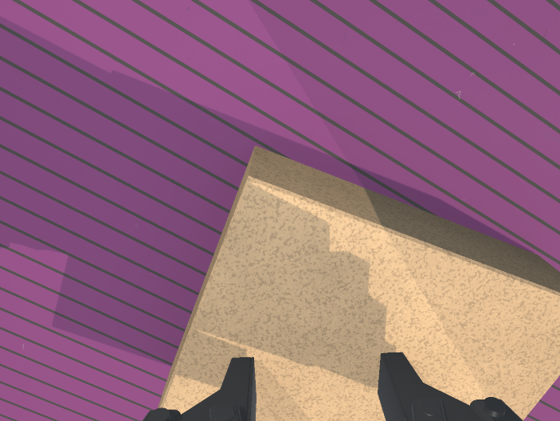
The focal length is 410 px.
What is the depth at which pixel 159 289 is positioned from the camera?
0.152 meters

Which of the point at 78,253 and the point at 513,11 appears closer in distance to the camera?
the point at 513,11

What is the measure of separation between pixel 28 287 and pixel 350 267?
120 millimetres

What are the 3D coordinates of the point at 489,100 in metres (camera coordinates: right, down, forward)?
(0.065, -0.034, 0.129)

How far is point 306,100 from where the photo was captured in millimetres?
128

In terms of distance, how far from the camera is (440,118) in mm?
131

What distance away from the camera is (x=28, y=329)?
0.158 metres

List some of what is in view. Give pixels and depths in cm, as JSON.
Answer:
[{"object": "box", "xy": [360, 298], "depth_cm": 11.2}]

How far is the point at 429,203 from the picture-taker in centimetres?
14.1

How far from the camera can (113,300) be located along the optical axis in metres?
0.154

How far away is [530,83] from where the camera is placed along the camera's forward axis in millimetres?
127

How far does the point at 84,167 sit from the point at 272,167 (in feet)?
0.214

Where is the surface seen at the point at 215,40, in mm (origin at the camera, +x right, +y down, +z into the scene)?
(-19, -50, 122)

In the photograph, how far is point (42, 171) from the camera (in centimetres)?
13.6

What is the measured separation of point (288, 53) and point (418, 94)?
0.042 meters

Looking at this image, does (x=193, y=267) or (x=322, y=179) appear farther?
(x=193, y=267)
